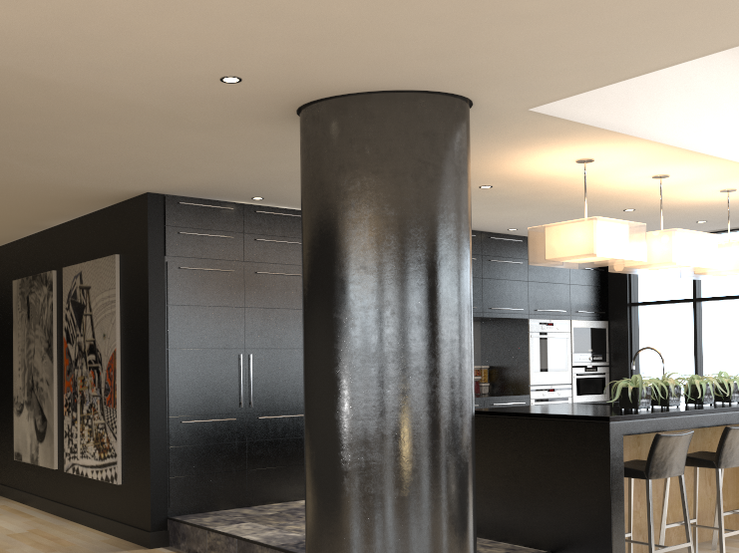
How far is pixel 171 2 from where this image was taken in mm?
3307

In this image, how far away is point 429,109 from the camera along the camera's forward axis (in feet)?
14.7

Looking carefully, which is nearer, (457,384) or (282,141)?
(457,384)

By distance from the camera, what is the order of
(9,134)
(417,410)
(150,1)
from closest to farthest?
(150,1) < (417,410) < (9,134)

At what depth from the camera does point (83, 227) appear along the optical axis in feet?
25.2

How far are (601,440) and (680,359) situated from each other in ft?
16.9

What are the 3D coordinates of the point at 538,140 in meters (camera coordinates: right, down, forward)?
(1.02, -0.82, 5.53)

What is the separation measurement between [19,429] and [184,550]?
327 centimetres

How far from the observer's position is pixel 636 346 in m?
10.3

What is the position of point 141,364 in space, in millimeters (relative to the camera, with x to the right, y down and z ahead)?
(-1776, 680, 6724)

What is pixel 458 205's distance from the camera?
450 cm

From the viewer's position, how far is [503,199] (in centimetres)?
746

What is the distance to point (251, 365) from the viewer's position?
7171 mm

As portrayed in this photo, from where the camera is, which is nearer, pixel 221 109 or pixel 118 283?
pixel 221 109

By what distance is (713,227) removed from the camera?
9.32 metres

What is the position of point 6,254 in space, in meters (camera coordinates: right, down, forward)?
(-3.90, -0.24, 9.30)

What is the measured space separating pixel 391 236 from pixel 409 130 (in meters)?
0.54

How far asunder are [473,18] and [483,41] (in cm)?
26

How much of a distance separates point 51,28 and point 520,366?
699 cm

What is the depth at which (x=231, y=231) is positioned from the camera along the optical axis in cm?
719

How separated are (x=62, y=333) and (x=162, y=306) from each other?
1.80 metres

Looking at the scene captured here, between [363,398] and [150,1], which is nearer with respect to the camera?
[150,1]

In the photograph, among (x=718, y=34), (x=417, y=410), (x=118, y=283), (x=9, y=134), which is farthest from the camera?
(x=118, y=283)
